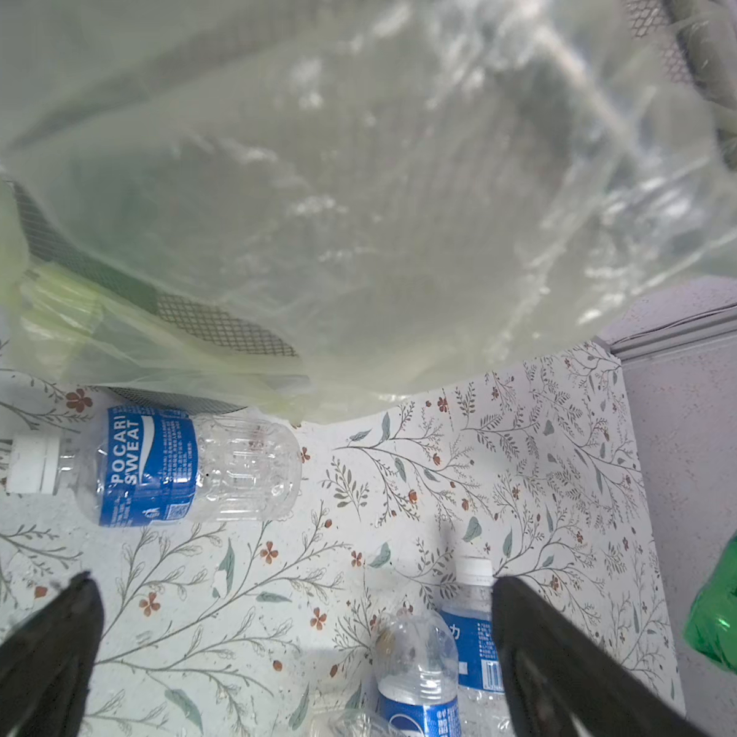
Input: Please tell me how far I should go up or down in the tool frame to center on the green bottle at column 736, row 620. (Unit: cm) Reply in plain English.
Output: The up/down move of the end effector in its own frame that lines it up with the green bottle at column 736, row 620 is 15.1 cm down.
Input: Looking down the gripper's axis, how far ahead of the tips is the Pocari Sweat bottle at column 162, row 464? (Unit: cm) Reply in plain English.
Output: Measured along the approach axis, the fingertips are short of the Pocari Sweat bottle at column 162, row 464 by 11.0 cm.
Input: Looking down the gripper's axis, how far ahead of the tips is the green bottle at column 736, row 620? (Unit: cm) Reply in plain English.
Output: Measured along the approach axis, the fingertips are short of the green bottle at column 736, row 620 by 9.3 cm.
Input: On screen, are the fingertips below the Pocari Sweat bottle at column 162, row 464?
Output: Yes.
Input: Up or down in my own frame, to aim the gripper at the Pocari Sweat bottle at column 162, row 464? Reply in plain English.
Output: For pointing at the Pocari Sweat bottle at column 162, row 464, the required vertical shift in the end effector's frame is down.
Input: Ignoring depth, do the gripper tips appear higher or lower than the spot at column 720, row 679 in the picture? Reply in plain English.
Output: In the picture, the gripper tips appear higher than the spot at column 720, row 679.
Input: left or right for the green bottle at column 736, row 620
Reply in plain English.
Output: The lateral correction needed for the green bottle at column 736, row 620 is to the right.
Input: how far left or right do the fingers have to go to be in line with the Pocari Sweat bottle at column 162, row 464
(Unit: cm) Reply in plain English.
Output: Centering the tool tip on the Pocari Sweat bottle at column 162, row 464 calls for a sideways translation of 7.7 cm to the left.
